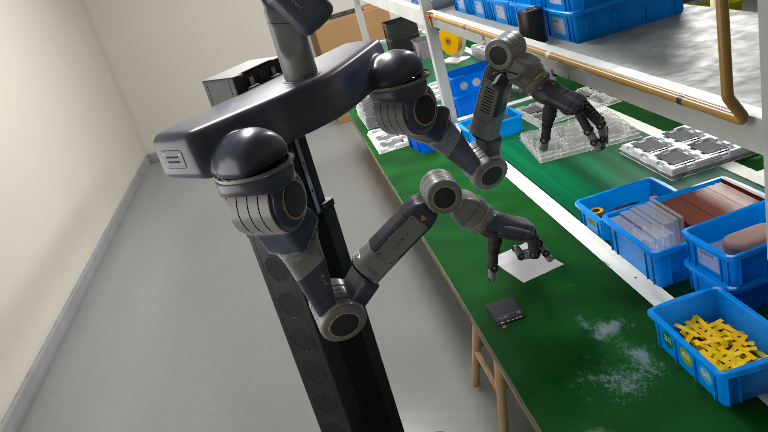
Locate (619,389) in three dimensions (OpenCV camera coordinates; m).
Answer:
(0.386, 0.284, 1.114)

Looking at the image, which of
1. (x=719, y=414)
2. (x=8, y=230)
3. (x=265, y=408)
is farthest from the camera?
(x=8, y=230)

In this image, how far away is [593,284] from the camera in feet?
4.62

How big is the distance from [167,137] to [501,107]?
28.14 inches

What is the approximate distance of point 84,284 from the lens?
4041 mm

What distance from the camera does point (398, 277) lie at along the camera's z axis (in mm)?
3237

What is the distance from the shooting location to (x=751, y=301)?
3.928 ft

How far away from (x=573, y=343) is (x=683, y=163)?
30.40 inches

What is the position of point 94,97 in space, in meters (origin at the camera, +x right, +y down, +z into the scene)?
(-2.323, -0.951, 5.457)

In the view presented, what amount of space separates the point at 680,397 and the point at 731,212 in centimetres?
40.6

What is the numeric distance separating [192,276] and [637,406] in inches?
124.96

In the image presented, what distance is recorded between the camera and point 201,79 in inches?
250.28

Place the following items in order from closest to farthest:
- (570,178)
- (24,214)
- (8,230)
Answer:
(570,178) < (8,230) < (24,214)

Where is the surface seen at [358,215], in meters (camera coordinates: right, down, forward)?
(-0.152, -0.003, 4.058)

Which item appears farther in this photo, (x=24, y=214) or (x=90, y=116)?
(x=90, y=116)

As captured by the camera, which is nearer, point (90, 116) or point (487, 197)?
point (487, 197)

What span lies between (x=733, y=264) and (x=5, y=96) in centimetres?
386.2

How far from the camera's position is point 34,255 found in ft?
11.64

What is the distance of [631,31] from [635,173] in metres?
0.41

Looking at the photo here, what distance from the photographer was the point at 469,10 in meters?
2.43

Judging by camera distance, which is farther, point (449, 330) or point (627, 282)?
point (449, 330)

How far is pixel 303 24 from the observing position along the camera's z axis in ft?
3.57

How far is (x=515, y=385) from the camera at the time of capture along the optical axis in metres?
1.19
